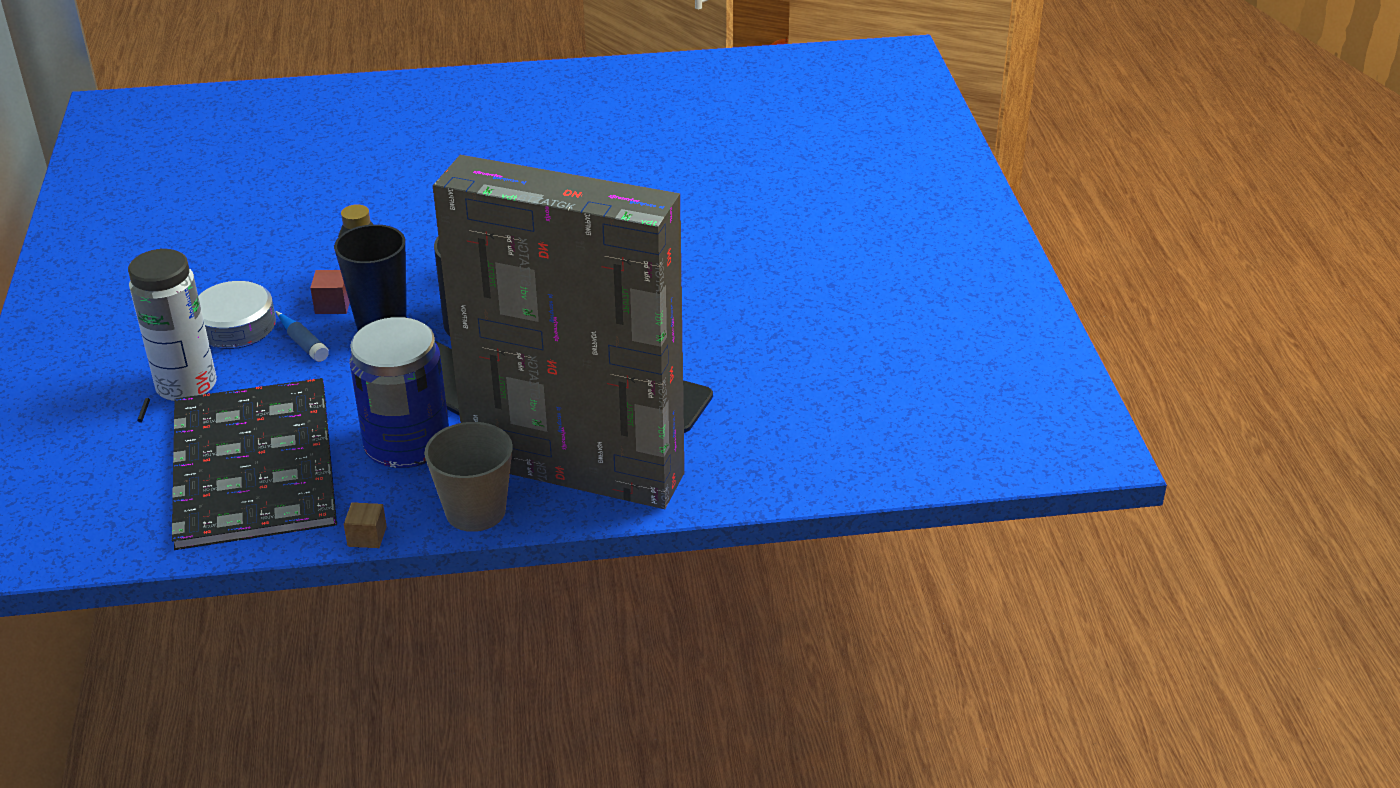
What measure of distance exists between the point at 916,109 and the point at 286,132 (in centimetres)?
80.8

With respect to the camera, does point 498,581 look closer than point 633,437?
No

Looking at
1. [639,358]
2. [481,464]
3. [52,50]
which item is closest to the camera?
[639,358]

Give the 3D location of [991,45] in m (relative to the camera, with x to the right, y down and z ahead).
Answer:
(0.447, -0.535, 2.646)

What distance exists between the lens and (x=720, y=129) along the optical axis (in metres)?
2.194

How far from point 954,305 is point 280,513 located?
754 millimetres

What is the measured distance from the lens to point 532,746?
7.275 feet

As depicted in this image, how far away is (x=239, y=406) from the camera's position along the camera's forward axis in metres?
1.735

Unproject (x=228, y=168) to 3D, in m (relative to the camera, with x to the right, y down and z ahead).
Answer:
(-0.581, -0.278, 2.125)

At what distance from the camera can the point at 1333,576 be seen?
245.3 cm

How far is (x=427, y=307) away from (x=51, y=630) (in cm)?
72.2

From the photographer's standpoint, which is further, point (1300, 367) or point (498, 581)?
point (1300, 367)

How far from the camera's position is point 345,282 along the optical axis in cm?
179.1

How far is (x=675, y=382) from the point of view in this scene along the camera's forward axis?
1.574 meters

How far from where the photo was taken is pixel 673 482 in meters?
1.635

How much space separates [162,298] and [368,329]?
0.212 m

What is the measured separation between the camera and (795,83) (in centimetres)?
229.0
